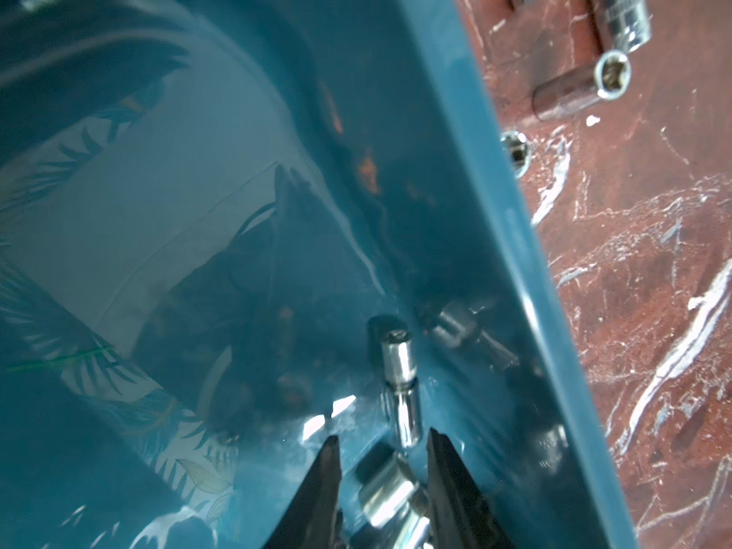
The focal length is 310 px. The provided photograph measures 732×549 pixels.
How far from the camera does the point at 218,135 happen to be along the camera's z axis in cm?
8.5

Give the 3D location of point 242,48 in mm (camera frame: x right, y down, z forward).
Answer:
(-31, -53, 80)

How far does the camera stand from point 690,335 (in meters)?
0.139

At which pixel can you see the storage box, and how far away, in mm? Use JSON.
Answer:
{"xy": [470, 157], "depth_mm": 35}

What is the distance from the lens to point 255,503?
111 mm

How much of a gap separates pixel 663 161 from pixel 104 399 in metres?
0.213

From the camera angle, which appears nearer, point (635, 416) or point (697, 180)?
point (697, 180)

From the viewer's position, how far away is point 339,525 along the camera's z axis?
11.9cm

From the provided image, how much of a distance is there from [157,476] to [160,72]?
0.362 ft

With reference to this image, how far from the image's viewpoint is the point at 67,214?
0.275 ft

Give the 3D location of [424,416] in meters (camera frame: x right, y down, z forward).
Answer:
(0.022, 0.048, 0.110)

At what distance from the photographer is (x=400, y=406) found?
0.103 m

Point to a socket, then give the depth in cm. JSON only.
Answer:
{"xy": [387, 489], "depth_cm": 10.8}

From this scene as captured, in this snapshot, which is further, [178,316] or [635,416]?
[635,416]

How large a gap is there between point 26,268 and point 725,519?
1.161ft

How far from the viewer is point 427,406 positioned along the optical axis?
110 millimetres

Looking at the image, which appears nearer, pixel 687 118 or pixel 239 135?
pixel 239 135

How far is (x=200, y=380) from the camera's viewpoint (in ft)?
0.325
